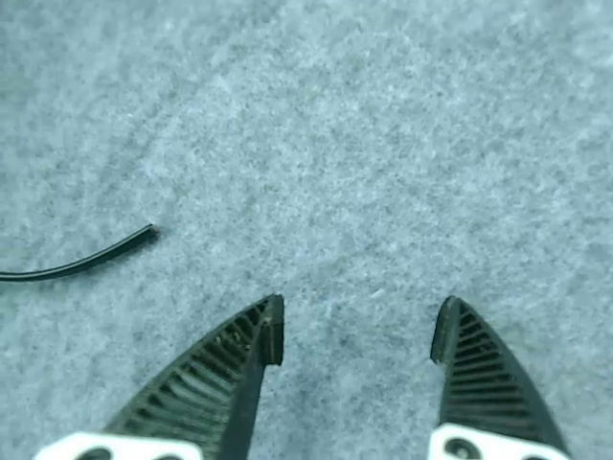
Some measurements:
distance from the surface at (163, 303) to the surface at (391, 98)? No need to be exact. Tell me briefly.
I'd say 98 mm.
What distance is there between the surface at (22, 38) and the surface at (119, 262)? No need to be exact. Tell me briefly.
Somewhere around 95 mm.
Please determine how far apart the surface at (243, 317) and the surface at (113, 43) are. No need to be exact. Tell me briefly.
I'd say 113 mm.
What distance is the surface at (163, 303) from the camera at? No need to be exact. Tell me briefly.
The camera is 142 mm from the surface at (163, 303).
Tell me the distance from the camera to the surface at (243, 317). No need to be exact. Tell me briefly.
108 mm, roughly.
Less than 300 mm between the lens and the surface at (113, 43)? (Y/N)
Y
